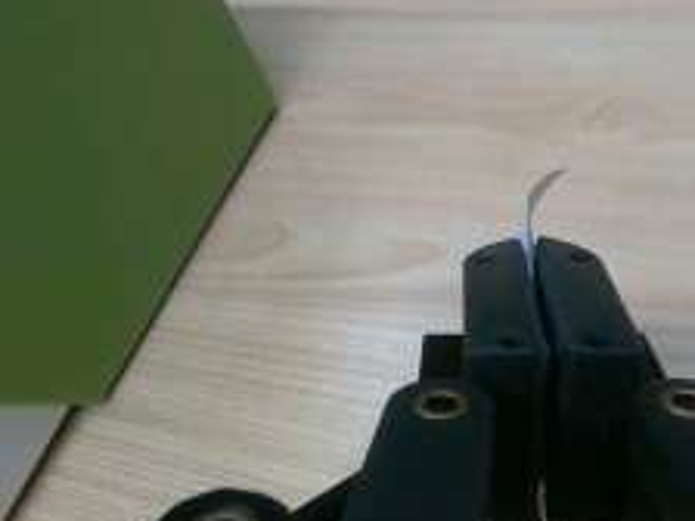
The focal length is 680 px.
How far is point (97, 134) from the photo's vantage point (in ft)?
0.611

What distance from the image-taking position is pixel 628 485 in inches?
2.92

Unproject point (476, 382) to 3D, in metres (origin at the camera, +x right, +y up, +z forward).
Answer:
(0.015, -0.015, 0.079)

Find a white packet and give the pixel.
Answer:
(529, 227)

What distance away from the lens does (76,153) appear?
0.596 feet

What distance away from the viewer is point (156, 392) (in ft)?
0.644

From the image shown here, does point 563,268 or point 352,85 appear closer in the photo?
point 563,268

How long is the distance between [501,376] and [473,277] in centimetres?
2.5

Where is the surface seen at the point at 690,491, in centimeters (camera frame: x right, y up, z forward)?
(3.1, -2.1, 5.6)

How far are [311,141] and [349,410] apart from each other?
105 millimetres

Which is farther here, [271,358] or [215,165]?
[215,165]

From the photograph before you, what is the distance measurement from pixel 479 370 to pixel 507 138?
147 millimetres

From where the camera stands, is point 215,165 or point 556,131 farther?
point 215,165

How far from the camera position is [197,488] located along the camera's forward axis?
0.174 m

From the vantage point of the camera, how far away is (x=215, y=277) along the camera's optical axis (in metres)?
0.215

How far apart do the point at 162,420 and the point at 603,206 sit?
13.4cm

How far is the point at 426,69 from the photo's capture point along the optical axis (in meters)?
0.244

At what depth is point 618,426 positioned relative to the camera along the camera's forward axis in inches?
2.96
